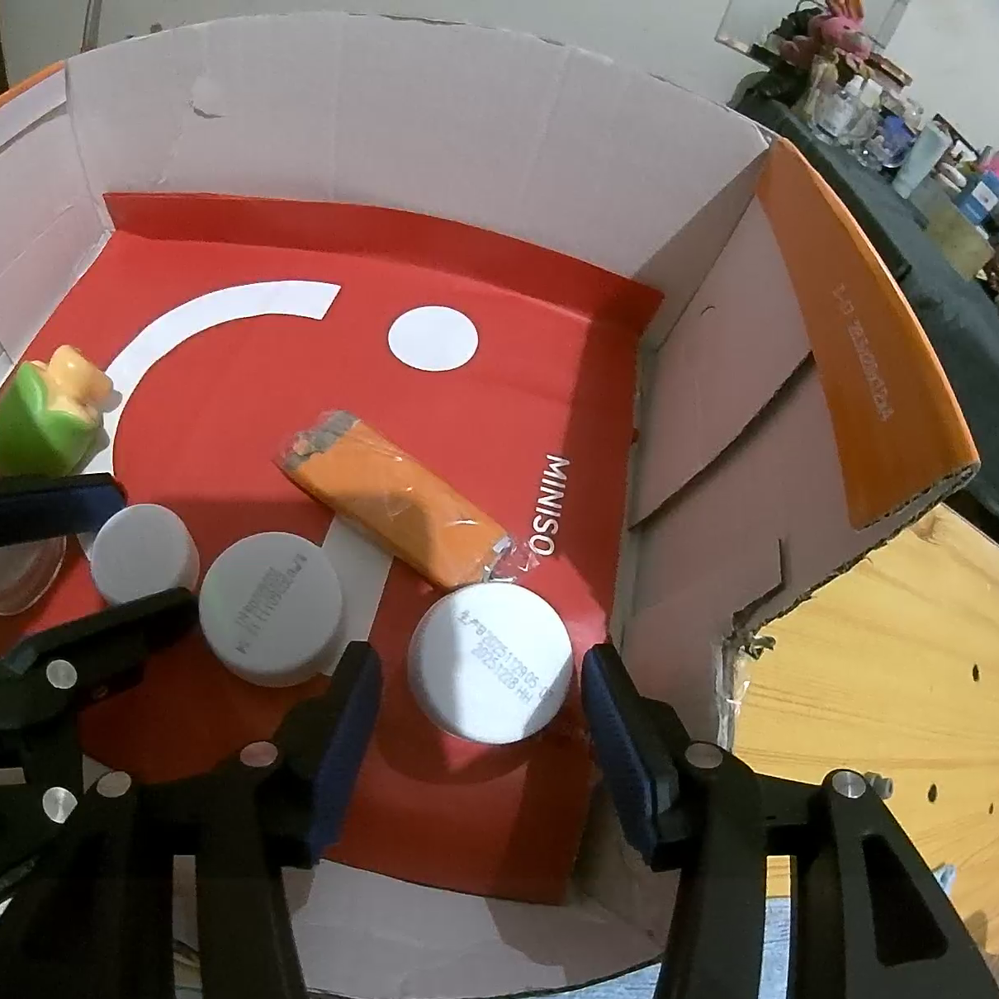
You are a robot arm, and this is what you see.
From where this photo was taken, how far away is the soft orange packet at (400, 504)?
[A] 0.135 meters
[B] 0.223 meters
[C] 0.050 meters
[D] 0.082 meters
A
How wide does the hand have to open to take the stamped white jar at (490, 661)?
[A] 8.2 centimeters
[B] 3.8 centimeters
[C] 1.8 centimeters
B
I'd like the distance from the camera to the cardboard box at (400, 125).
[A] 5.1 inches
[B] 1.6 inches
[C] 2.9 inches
A
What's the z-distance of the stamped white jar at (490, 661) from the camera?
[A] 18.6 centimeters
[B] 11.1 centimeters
B
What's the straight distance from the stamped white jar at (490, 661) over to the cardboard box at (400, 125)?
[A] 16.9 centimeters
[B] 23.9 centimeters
A
